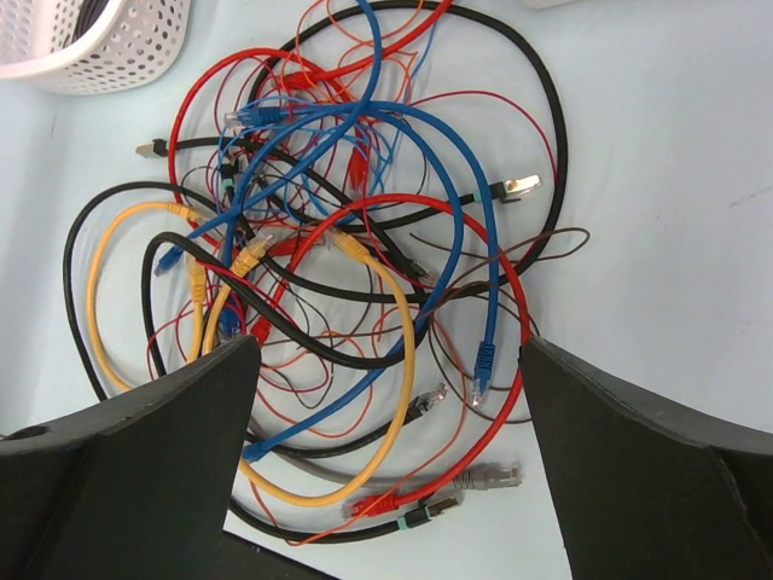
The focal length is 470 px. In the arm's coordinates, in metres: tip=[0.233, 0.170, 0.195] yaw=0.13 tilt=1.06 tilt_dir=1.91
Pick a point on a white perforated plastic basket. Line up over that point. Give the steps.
White perforated plastic basket: pixel (133, 42)
Spot straight below the gripper: (481, 352)
Offset right in the picture ≈ -0.260 m
Offset up in the picture ≈ 0.246 m
Picture right, in the arm's axes = (cos(yaw), sin(yaw)) = (cos(0.13), sin(0.13)) = (0.992, 0.130)
Picture up, in the arm's axes = (-sin(yaw), cos(yaw)) = (-0.130, 0.992)
Move = offset right · picture right + offset up · picture up = -0.260 · (0.992, 0.130) + 0.246 · (-0.130, 0.992) = (-0.290, 0.210) m
Target = tip + move = (0.233, 0.170) + (-0.290, 0.210) = (-0.057, 0.380) m
Distance to move = √((-0.290)² + 0.210²) = 0.358 m
Lined up before moving (within 0.02 m)? 0.358 ≥ 0.02, so no
